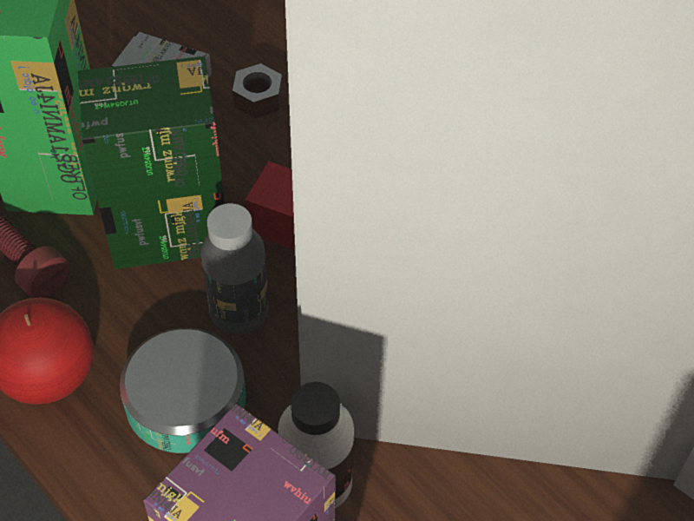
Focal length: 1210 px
distance camera the nut seen at (255, 82)
I need it in m.
=> It's 1.026 metres away.
Does the bottle seen at (234, 271) surpass 0.06 metres in width?
=> Nope
The nut seen at (255, 82) less wide than 0.03 metres?
=> Nope
The block seen at (273, 205) — depth? I need it in m.
=> It's 0.907 metres away.
